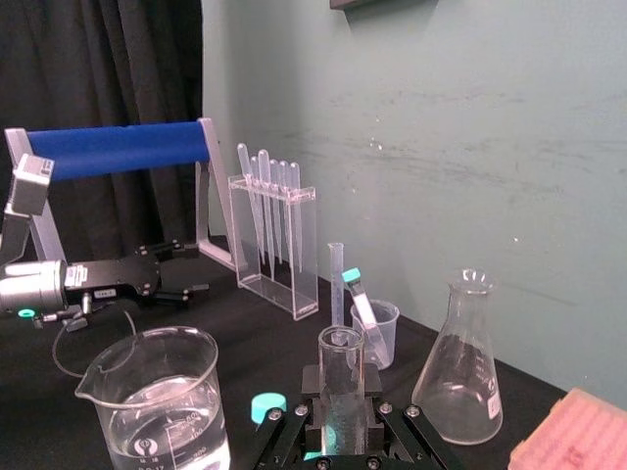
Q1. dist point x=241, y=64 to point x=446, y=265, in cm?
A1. 85.8 cm

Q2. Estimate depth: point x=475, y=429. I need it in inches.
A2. 13.4 in

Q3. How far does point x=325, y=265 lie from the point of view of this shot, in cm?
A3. 104.6 cm

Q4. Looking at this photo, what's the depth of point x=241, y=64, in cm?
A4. 116.4 cm

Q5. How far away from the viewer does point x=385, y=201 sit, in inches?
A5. 33.8 in

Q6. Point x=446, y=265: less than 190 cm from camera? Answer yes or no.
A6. yes

